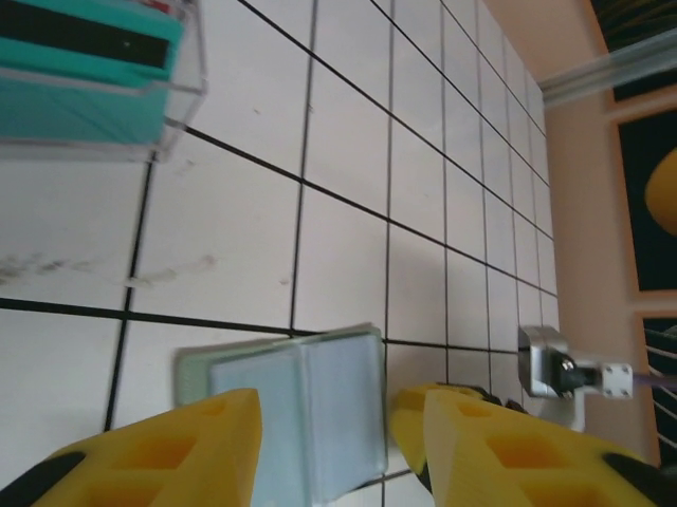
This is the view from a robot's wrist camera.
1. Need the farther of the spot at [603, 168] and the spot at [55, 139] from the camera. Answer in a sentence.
The spot at [603, 168] lies farther out.
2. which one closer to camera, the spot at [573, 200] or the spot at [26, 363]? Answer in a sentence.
It looks like the spot at [26, 363] is nearer.
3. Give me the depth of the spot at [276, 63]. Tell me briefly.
10.8 inches or so.
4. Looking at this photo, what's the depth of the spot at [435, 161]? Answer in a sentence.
I'd say 16.8 inches.
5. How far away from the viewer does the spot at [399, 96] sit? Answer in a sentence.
That's 15.3 inches.
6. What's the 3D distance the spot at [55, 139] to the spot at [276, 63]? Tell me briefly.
Best guess: 6.0 inches.
